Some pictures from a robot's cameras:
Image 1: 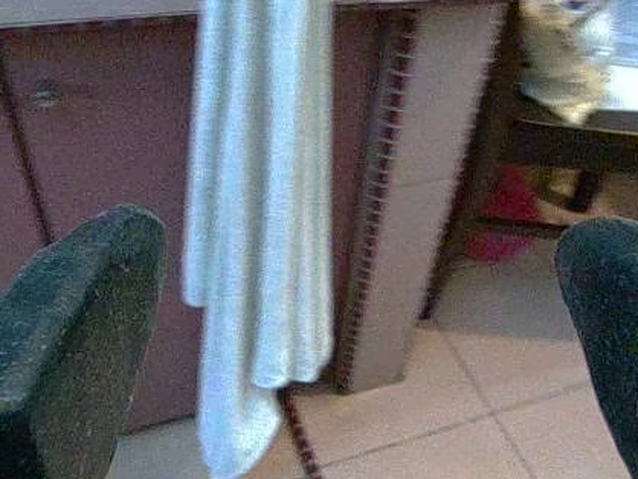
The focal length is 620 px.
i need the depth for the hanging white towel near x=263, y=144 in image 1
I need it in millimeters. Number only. 479
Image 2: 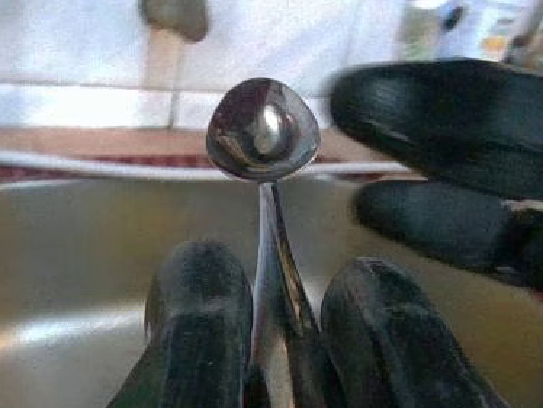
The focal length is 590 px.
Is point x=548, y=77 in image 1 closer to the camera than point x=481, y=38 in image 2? no
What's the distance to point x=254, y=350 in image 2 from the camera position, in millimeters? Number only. 93
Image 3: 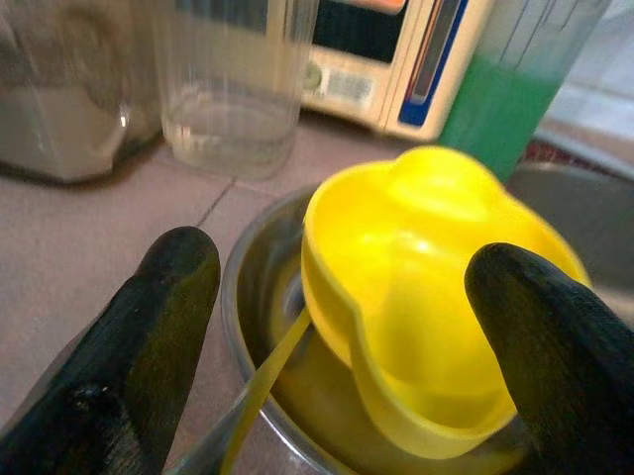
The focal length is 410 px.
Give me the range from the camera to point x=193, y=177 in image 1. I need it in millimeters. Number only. 513
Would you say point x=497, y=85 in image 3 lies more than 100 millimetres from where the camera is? yes
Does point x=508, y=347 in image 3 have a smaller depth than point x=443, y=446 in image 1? yes
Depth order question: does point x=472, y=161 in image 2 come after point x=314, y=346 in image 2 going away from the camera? yes
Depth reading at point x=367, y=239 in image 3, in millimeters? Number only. 198
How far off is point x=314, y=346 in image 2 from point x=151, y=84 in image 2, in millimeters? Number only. 472
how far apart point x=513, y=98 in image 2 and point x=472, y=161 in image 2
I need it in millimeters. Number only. 16
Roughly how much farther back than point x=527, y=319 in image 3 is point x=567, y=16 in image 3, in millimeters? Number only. 137
